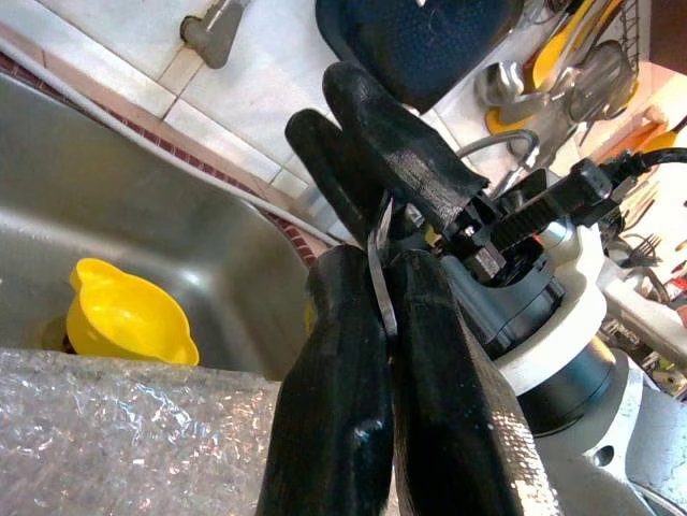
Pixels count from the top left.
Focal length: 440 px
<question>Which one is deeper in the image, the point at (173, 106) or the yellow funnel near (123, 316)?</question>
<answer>the point at (173, 106)</answer>
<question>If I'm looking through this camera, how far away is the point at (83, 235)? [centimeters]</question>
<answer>46.9 centimeters</answer>
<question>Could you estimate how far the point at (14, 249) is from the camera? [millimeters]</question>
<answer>405 millimeters</answer>
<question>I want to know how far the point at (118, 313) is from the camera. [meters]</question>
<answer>0.435 meters</answer>
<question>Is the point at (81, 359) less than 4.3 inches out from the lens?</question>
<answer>no</answer>
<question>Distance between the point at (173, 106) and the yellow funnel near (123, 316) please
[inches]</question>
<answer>10.4 inches</answer>
